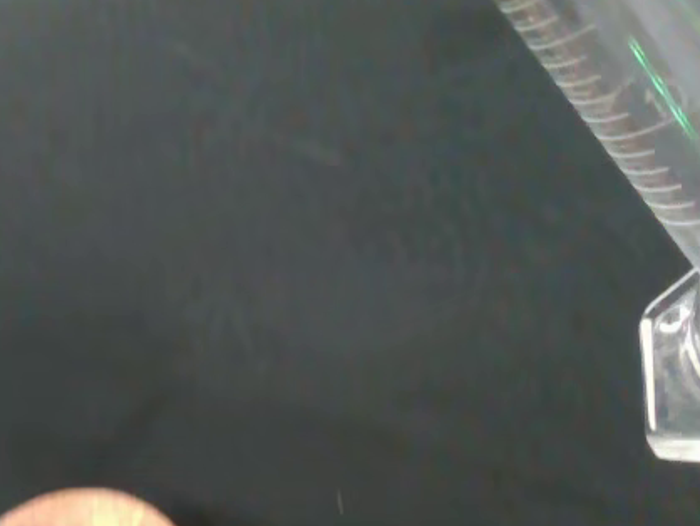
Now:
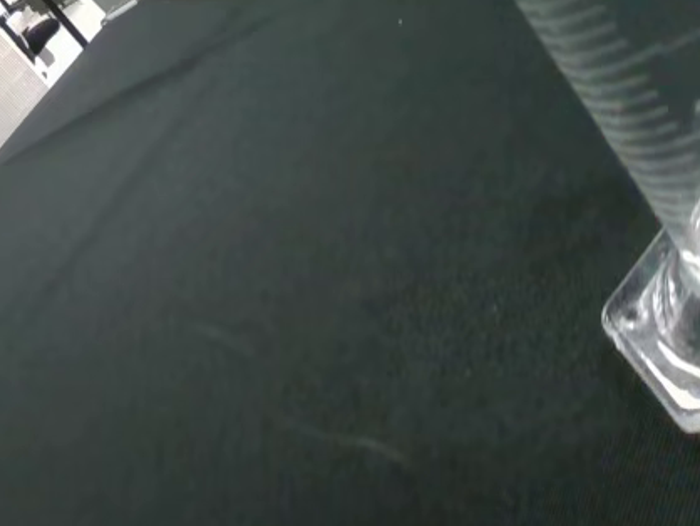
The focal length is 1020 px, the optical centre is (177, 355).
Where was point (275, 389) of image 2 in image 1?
[242, 102]
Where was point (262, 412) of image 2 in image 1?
[232, 117]
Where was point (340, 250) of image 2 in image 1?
[291, 5]
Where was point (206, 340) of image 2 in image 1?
[177, 53]
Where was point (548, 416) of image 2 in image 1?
[434, 151]
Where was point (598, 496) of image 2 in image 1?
[458, 200]
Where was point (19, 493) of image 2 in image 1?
[12, 143]
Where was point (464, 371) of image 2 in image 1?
[383, 115]
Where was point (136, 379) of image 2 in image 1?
[113, 71]
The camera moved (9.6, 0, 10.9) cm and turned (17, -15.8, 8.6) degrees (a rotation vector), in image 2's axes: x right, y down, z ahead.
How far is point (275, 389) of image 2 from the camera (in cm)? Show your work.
In image 1: (242, 102)
Lens distortion: small
Without the rotation = (242, 102) rotated by (-17, 15.8, -8.6) degrees = (514, 377)
Disparity in x = 514 − 275 = 239 px
Pixels from centre = 514 − 177 = 337 px
Depth = (focal length × move right − pixels from centre × move ahead) / disparity = (1020 × 9.6 − 337 × 10.9) / 239 = (9792 − 3673.3) / 239 = 6118.7 / 239 = 25.6 cm
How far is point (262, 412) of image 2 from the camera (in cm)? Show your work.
In image 1: (232, 117)
Lens distortion: small
Without the rotation = (232, 117) rotated by (-17, 15.8, -8.6) degrees = (507, 393)
Disparity in x = 507 − 262 = 245 px
Pixels from centre = 507 − 177 = 330 px
Depth = (focal length × move right − pixels from centre × move ahead) / disparity = (1020 × 9.6 − 330 × 10.9) / 245 = (9792 − 3597) / 245 = 6195 / 245 = 25.3 cm
